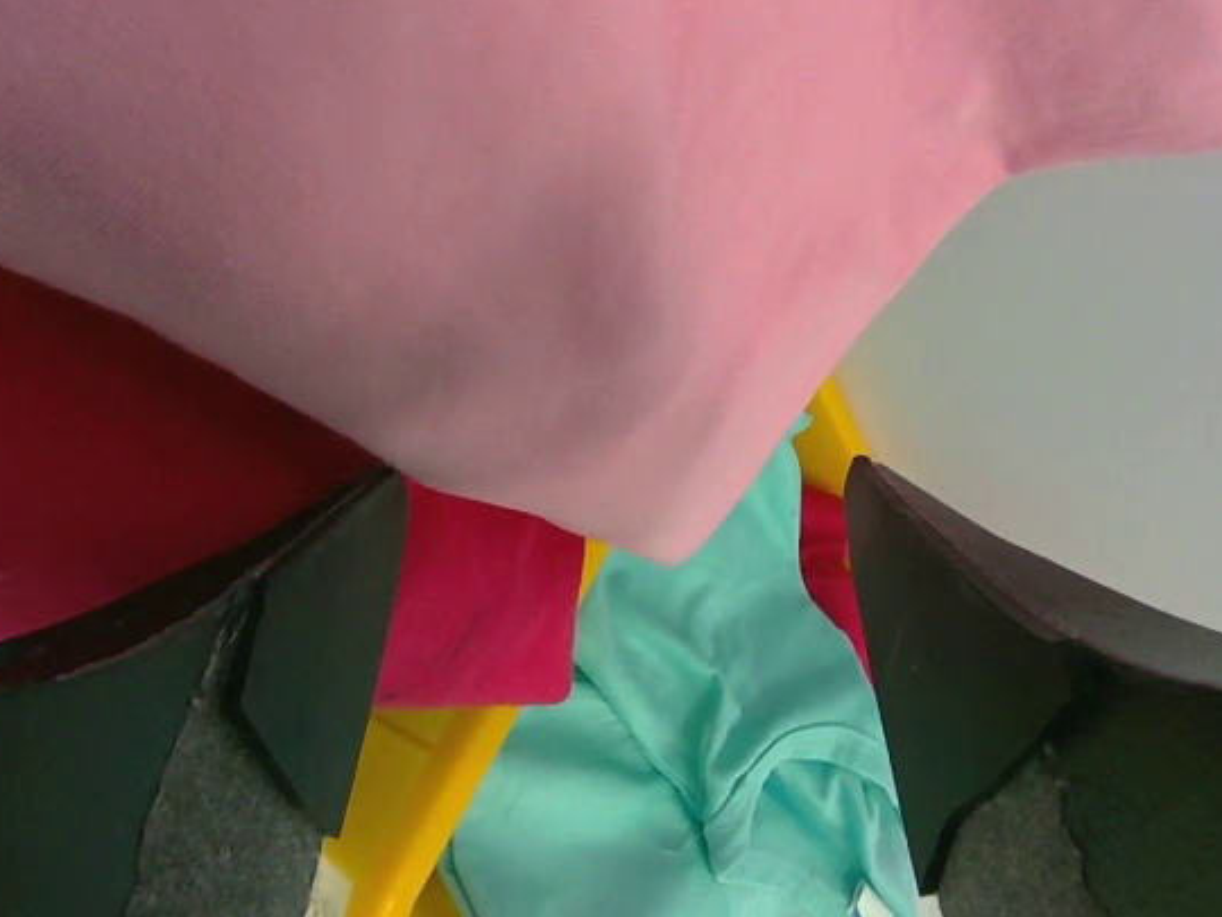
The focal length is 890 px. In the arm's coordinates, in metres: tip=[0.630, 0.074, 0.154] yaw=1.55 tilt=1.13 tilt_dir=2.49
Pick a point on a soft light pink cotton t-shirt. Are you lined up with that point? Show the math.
Soft light pink cotton t-shirt: pixel (530, 150)
Spot straight below the gripper: (542, 478)
Offset right in the image ≈ -0.022 m
Offset up in the image ≈ 0.053 m
Image right, in the arm's axes = (cos(yaw), sin(yaw)) = (cos(1.55), sin(1.55)) = (0.021, 1.000)
Image up, in the arm's axes = (-sin(yaw), cos(yaw)) = (-1.000, 0.021)
Move = offset right × image right + offset up × image up = -0.022 × (0.021, 1.000) + 0.053 × (-1.000, 0.021) = (-0.053, -0.021) m
New position = tip + move = (0.630, 0.074) + (-0.053, -0.021) = (0.577, 0.053) m
Length of the move = √((-0.053)² + (-0.021)²) = 0.057 m
Lined up (within 0.02 m)? 0.057 ≥ 0.02, so no
